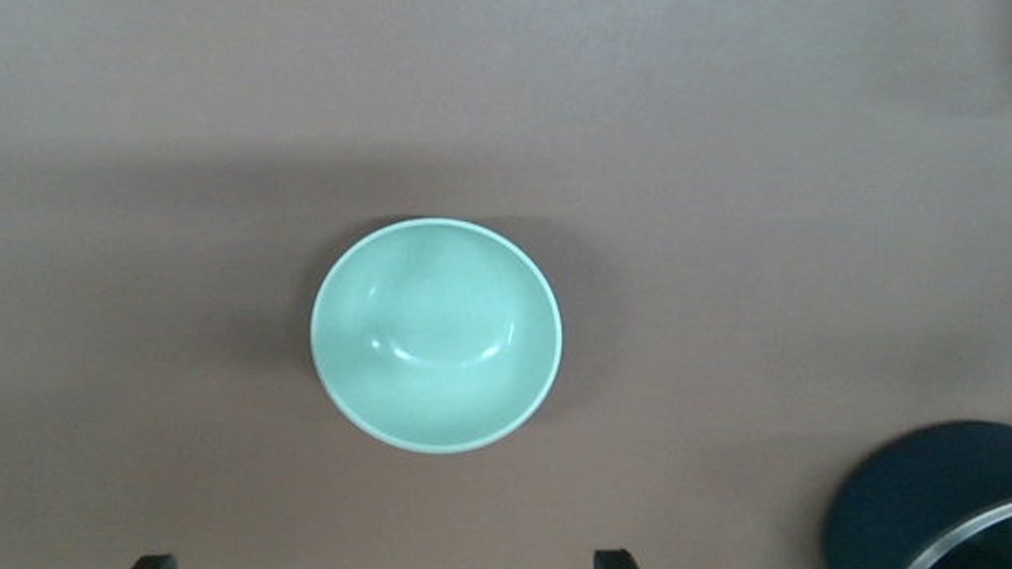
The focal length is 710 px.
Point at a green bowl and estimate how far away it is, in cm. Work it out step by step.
Position in the image: (436, 337)
Edge pixels: (311, 336), (560, 336)
Apparent size = 560 - 311 = 249 px
Real size ≈ 13.8 cm
Distance from the camera = focal length · real size / apparent size = 710 · 13.8 / 249 = 39.3 cm
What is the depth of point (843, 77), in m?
0.365
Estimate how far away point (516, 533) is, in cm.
47.2
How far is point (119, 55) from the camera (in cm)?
38.9
